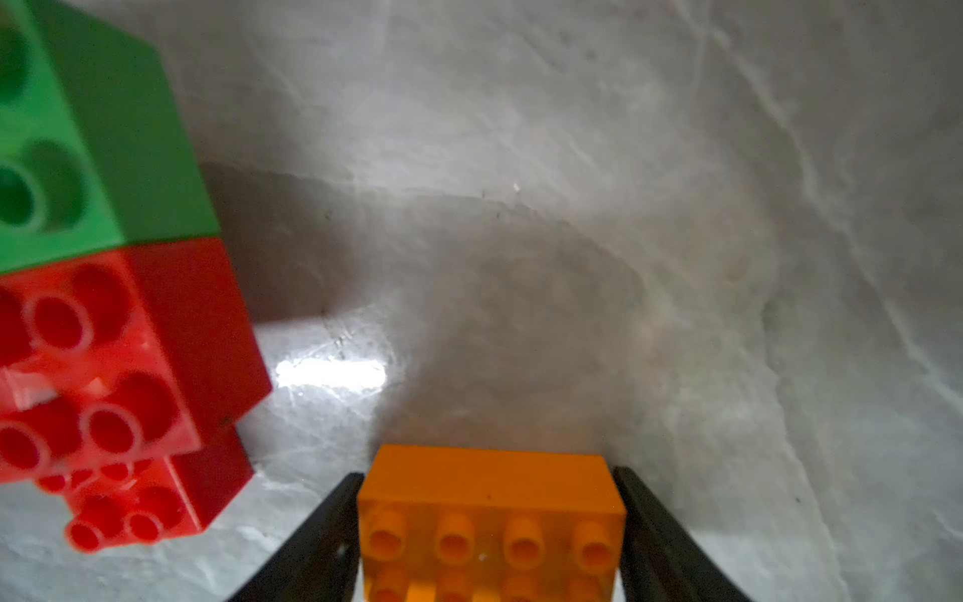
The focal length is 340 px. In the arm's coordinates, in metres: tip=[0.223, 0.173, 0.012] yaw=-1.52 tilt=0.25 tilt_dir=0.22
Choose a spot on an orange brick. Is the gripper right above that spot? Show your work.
Orange brick: at (489, 500)
Where the gripper would land: (481, 492)
Offset right in the picture ≈ 0.002 m
Offset up in the picture ≈ 0.009 m, after correcting for the viewing angle (in raw pixels, the point is below the landing spot)
Picture right, in the arm's axes = (cos(yaw), sin(yaw)) = (cos(-1.52), sin(-1.52)) = (0.051, -0.999)
Picture up, in the arm's axes = (-sin(yaw), cos(yaw)) = (0.999, 0.051)
Move = offset right * picture right + offset up * picture up = 0.002 * (0.051, -0.999) + 0.009 * (0.999, 0.051) = (0.009, -0.002) m
Target = tip + move = (0.223, 0.173) + (0.009, -0.002) = (0.232, 0.171) m
Distance to move = sqrt(0.009^2 + (-0.002)^2) = 0.009 m
Lined up (within 0.02 m)? 0.009 < 0.02, so yes
